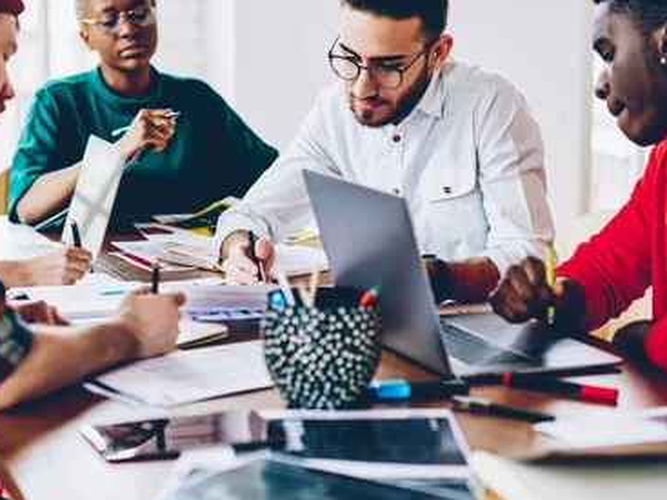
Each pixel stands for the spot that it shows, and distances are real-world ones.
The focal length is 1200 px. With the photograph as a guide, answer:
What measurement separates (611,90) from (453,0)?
2682 millimetres

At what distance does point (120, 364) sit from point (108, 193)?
0.78m

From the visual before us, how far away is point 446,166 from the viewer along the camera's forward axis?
90.7 inches

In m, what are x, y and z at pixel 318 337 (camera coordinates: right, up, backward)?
(-0.01, -0.09, -1.20)

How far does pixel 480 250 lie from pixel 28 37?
8.53ft

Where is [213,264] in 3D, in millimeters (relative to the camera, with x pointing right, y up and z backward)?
(-218, -26, -2175)

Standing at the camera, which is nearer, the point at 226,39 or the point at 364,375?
the point at 364,375

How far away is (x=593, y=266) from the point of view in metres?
1.80

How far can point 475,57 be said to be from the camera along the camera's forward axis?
14.3 ft

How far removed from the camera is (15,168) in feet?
9.52

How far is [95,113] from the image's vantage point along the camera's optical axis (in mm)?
3089

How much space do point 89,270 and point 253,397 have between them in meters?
0.82

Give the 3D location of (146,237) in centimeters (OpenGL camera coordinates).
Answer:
(-39, 3, -248)

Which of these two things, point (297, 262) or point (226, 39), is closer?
point (297, 262)

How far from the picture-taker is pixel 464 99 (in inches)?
90.3

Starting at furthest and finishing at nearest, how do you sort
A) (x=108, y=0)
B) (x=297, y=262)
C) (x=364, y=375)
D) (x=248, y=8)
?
(x=248, y=8)
(x=108, y=0)
(x=297, y=262)
(x=364, y=375)

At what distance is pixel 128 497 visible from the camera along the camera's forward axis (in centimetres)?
100

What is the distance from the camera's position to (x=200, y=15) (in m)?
4.37

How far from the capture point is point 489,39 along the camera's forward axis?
14.3 ft

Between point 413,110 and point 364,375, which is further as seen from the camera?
point 413,110

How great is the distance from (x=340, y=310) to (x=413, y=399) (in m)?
0.15

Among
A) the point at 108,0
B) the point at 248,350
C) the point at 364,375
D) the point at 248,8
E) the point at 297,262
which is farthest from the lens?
the point at 248,8

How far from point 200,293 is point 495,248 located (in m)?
0.65
